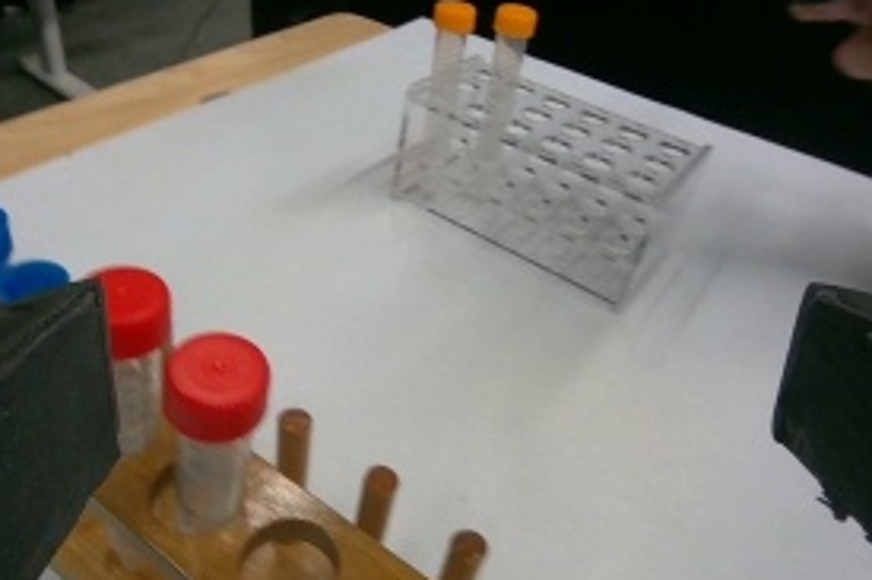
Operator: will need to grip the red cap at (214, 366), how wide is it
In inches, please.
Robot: 0.8 inches.
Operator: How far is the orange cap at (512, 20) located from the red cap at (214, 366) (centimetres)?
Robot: 29.3 centimetres.
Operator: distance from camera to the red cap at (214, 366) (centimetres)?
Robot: 13.7 centimetres.
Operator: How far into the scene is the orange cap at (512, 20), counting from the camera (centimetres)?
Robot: 36.3 centimetres.
